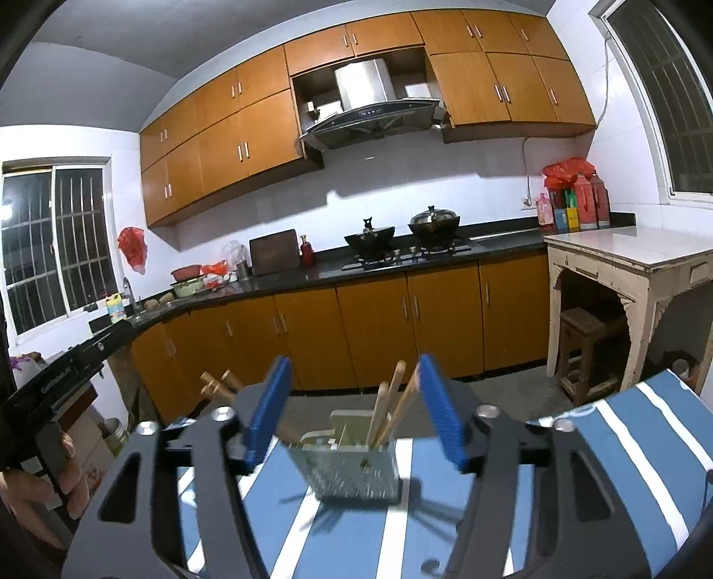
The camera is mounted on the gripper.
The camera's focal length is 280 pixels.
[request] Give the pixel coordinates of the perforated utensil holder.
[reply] (x=352, y=472)
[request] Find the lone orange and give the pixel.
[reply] Lone orange not found
